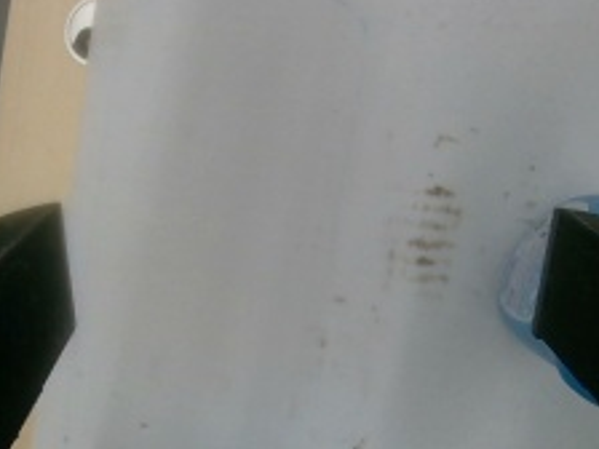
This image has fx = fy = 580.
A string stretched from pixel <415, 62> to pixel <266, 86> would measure 9.9 cm.
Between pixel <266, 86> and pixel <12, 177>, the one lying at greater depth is pixel <12, 177>.
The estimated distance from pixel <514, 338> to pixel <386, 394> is 8.8 cm.
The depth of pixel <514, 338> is 37.3 cm.
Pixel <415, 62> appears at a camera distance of 37.8 cm.
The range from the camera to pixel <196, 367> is 41.0 cm.
